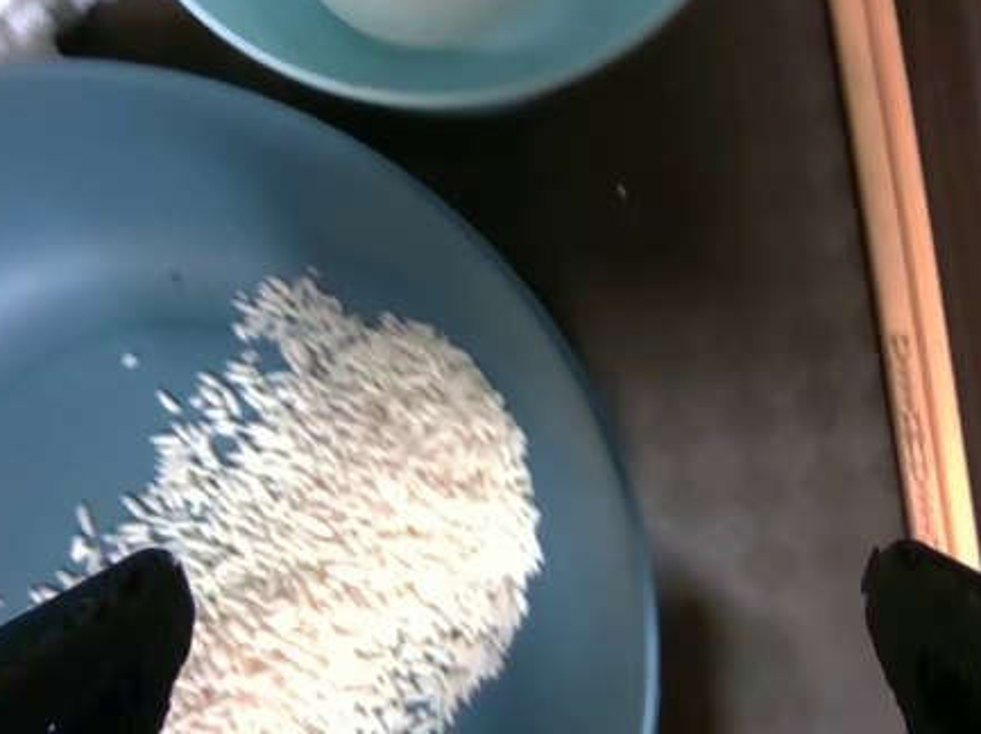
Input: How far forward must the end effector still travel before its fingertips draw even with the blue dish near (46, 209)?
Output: About 7.0 centimeters.
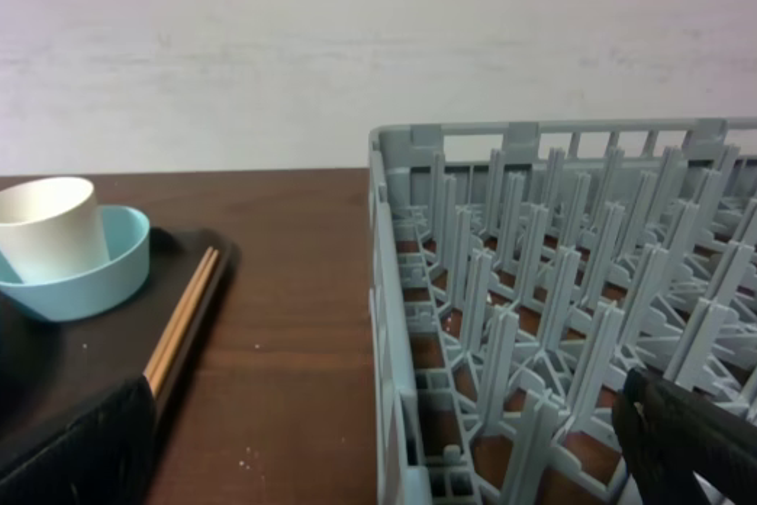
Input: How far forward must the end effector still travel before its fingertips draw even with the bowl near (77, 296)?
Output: About 22.3 centimeters.
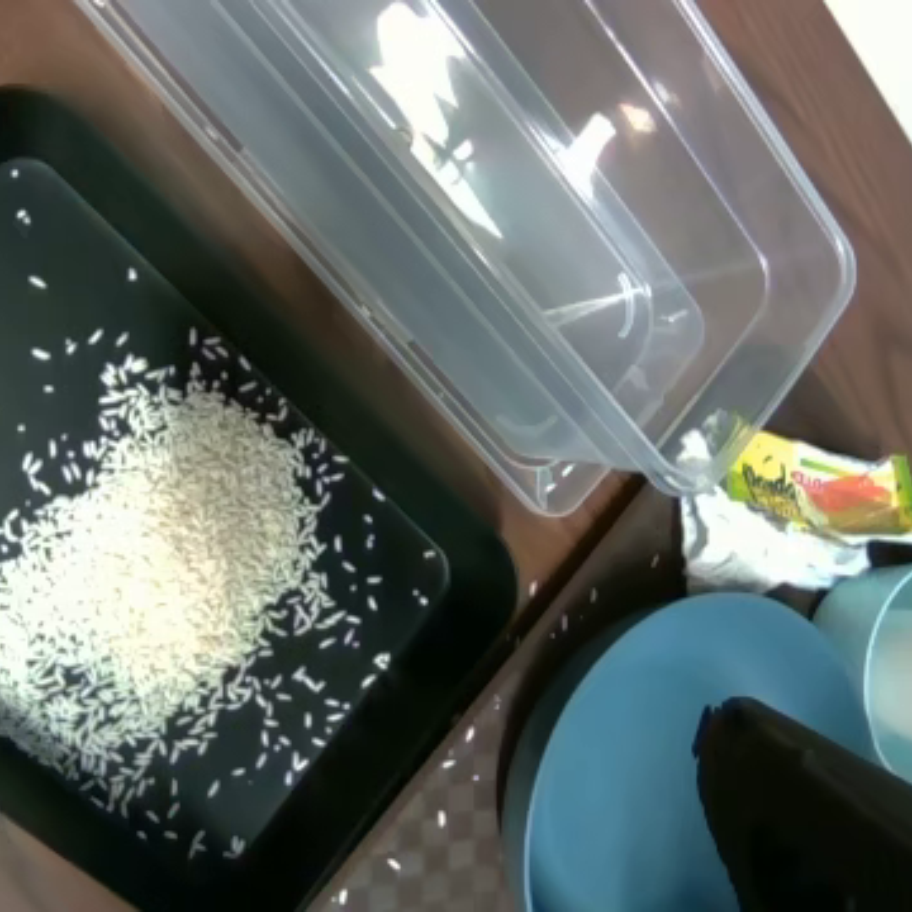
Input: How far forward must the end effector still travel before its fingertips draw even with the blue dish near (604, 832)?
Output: About 20.1 centimeters.
